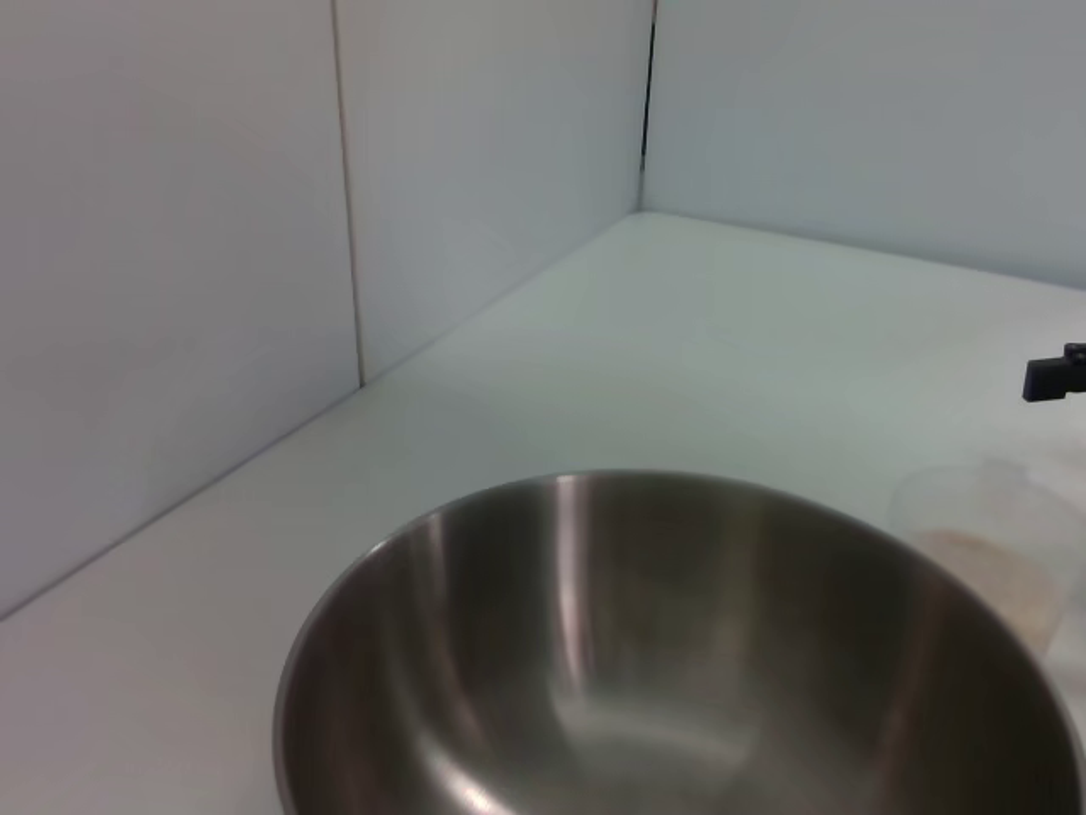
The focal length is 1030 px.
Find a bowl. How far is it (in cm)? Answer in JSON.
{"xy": [679, 664], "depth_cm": 39.7}
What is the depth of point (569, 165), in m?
0.775
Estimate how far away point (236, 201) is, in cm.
48.9
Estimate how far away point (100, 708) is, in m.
0.403
